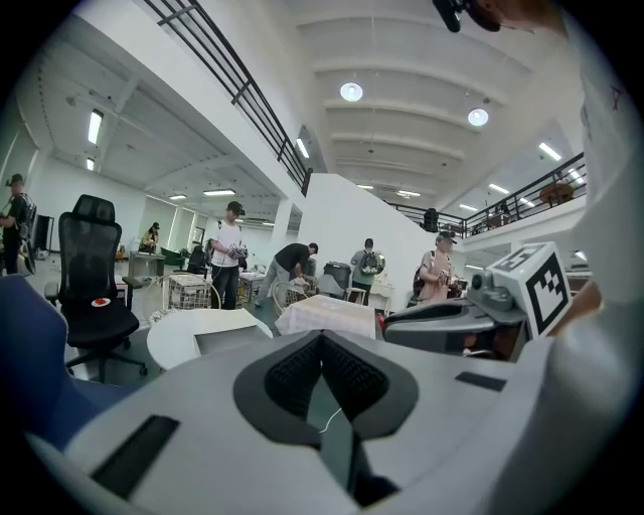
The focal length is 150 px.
Estimate how far from the lens point 364,174 is. -> Roughly 711 cm.
What's the as-the-crow-flies distance from point 282,196 to point 218,152? -> Roughly 164 cm.
the depth at point 355,217? -> Roughly 395 cm.
